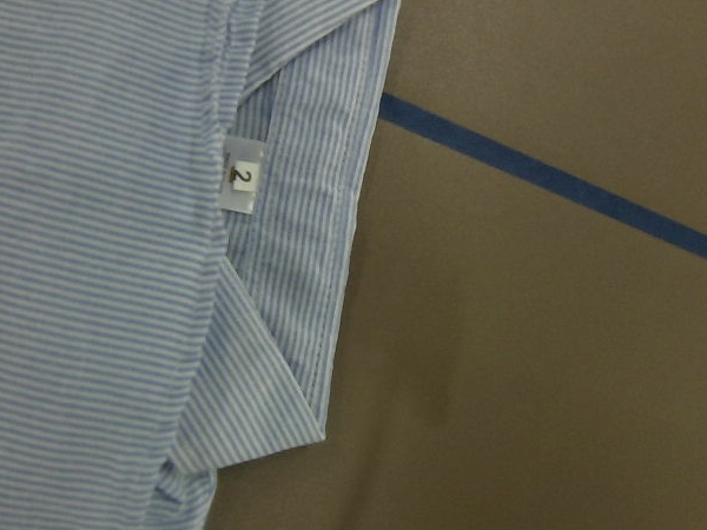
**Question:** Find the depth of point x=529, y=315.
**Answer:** 215 mm

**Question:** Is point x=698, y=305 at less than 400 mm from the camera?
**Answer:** yes

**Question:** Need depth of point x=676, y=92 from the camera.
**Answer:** 236 mm

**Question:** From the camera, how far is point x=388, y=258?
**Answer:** 201 mm

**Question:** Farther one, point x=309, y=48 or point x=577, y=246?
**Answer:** point x=577, y=246

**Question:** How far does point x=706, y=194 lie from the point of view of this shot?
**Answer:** 238 mm

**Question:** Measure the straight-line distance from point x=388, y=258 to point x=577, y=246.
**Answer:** 82 mm

